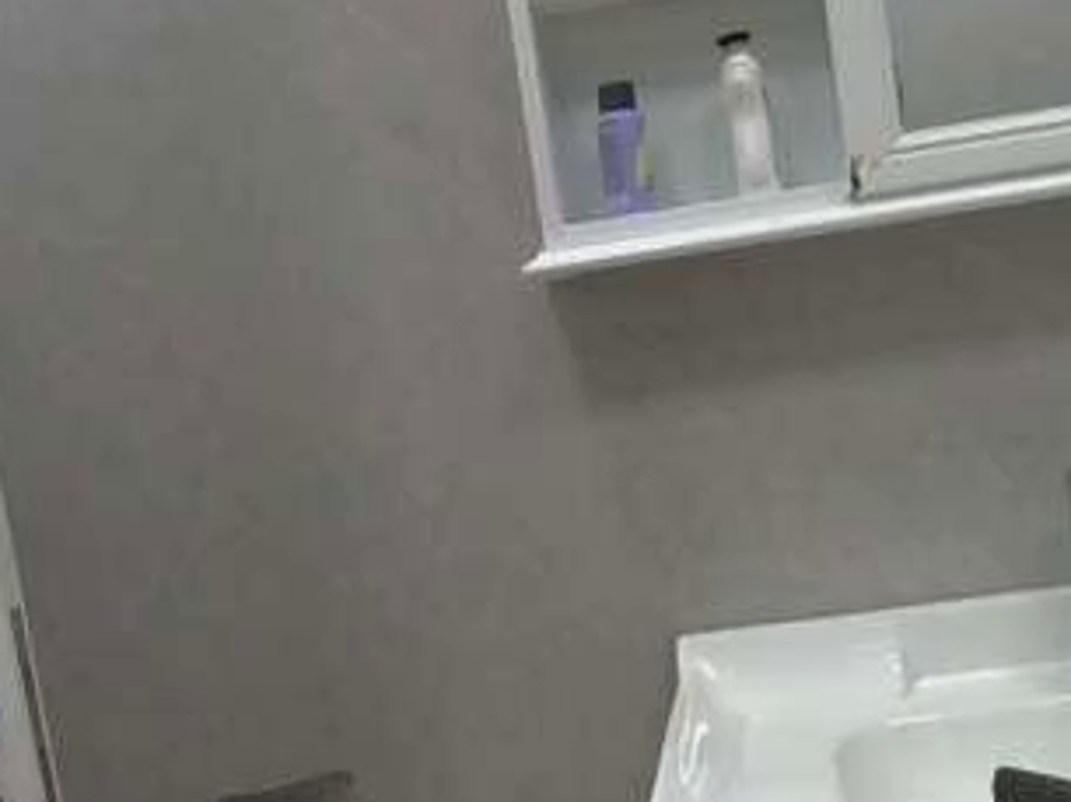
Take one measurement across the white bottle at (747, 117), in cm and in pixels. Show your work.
Actual span: about 14.3 cm
Edges: (734, 32), (759, 191)
Span in the image = sqrt((759 - 734)^2 + (191 - 32)^2) = 161 px
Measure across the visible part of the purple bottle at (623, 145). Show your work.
Actual span: about 11.5 cm
Edges: (617, 81), (629, 210)
Span in the image = sqrt((629 - 617)^2 + (210 - 81)^2) = 130 px
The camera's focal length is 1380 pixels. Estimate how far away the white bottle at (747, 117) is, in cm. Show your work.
Depth = focal length * actual span / span in the image = 1380 * 14.3 / 161 = 122.6 cm
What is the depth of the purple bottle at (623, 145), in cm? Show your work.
Depth = focal length * actual span / span in the image = 1380 * 11.5 / 130 = 122.1 cm
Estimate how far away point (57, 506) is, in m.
1.43
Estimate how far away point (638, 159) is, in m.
1.23
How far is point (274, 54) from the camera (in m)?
1.34
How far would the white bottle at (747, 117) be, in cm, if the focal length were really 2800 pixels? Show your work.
Depth = focal length * actual span / span in the image = 2800 * 14.3 / 161 = 248.7 cm
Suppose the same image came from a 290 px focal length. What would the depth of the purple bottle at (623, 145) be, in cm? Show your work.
Depth = focal length * actual span / span in the image = 290 * 11.5 / 130 = 25.7 cm
